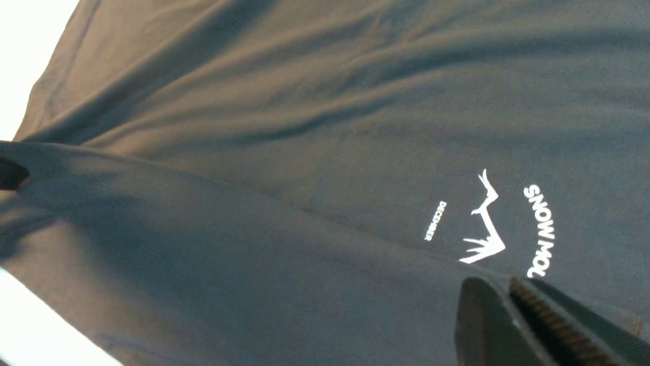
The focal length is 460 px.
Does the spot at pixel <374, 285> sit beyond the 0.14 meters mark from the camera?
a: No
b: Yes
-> b
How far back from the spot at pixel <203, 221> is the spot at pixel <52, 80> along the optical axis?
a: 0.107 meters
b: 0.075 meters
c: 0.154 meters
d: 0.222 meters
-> a
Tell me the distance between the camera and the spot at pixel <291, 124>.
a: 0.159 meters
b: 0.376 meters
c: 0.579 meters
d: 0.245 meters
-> b
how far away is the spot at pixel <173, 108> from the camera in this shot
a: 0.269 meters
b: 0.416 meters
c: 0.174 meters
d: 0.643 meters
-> b
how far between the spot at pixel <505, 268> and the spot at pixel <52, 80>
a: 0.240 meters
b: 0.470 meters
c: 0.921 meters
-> b
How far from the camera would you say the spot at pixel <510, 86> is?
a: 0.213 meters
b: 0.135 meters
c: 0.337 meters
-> c
